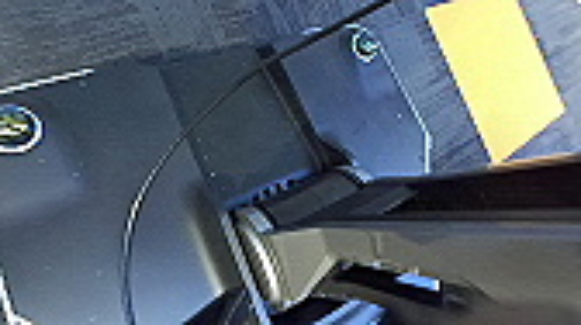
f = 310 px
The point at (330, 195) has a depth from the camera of 37.8 centimeters.
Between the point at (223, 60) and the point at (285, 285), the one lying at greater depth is the point at (223, 60).
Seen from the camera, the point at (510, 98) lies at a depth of 128.5 centimeters.
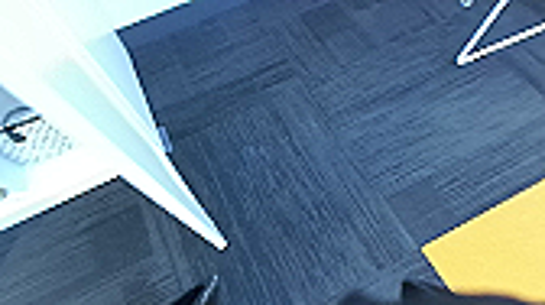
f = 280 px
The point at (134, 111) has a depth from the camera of 70.2 centimeters.
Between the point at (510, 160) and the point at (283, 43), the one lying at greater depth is the point at (283, 43).
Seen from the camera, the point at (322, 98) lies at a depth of 101.9 centimeters.
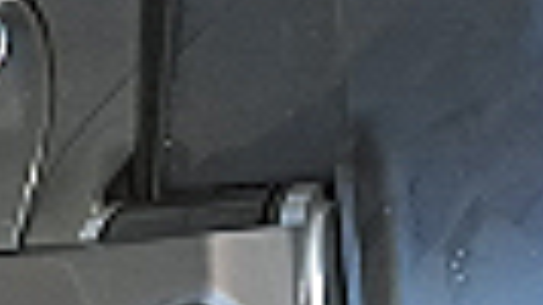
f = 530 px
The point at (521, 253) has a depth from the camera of 35.6 centimeters.
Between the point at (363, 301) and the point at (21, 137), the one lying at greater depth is the point at (21, 137).
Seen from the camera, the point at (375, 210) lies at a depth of 39.8 centimeters.
